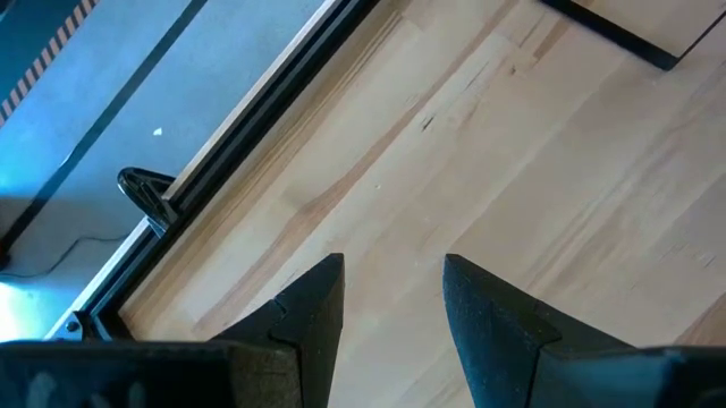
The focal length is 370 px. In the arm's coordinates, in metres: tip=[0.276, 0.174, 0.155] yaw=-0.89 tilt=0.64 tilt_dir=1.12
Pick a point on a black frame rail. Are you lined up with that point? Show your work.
Black frame rail: at (96, 317)
Where the gripper would land, going straight down: (450, 281)
Offset right in the picture ~ -0.310 m
Offset up in the picture ~ -0.032 m
Picture right, in the arm's axes = (cos(yaw), sin(yaw)) = (cos(-0.89), sin(-0.89)) = (0.629, -0.777)
Picture up, in the arm's axes = (-sin(yaw), cos(yaw)) = (0.777, 0.629)
Move = offset right * picture right + offset up * picture up = -0.310 * (0.629, -0.777) + (-0.032) * (0.777, 0.629) = (-0.220, 0.221) m
Goal = tip + move = (0.276, 0.174) + (-0.220, 0.221) = (0.056, 0.395) m
Distance to move = sqrt((-0.220)**2 + 0.221**2) = 0.312 m
Lined up (within 0.02 m)? 0.312 >= 0.02, so no
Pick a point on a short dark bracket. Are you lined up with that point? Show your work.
Short dark bracket: at (144, 185)
Where the gripper would land, going straight down: (450, 281)
Offset right in the picture ~ -0.258 m
Offset up in the picture ~ 0.084 m
Picture right, in the arm's axes = (cos(yaw), sin(yaw)) = (cos(-0.89), sin(-0.89)) = (0.629, -0.777)
Picture up, in the arm's axes = (-sin(yaw), cos(yaw)) = (0.777, 0.629)
Move = offset right * picture right + offset up * picture up = -0.258 * (0.629, -0.777) + 0.084 * (0.777, 0.629) = (-0.097, 0.253) m
Goal = tip + move = (0.276, 0.174) + (-0.097, 0.253) = (0.179, 0.427) m
Distance to move = sqrt((-0.097)**2 + 0.253**2) = 0.271 m
Lined up (within 0.02 m)? 0.271 >= 0.02, so no
